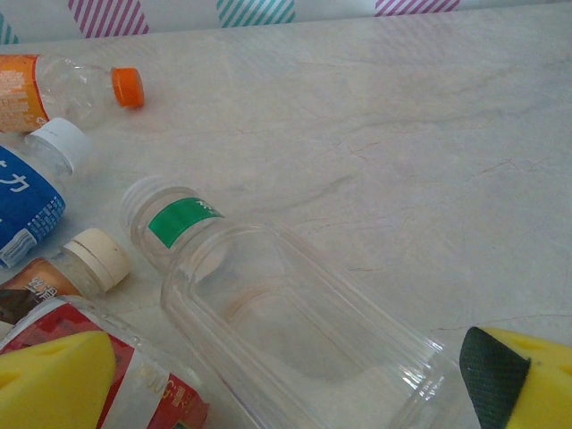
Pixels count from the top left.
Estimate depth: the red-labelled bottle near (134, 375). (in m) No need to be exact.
Approximately 0.10 metres.

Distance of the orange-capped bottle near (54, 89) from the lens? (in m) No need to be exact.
The camera is 0.27 metres from the orange-capped bottle near (54, 89).

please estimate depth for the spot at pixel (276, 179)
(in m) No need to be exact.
0.23 metres from the camera.

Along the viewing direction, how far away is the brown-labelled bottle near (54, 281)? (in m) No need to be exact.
It's about 0.16 metres away.

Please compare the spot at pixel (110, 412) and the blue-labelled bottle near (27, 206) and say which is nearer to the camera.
The spot at pixel (110, 412) is closest.

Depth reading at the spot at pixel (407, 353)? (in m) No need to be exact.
It's roughly 0.15 metres from the lens.

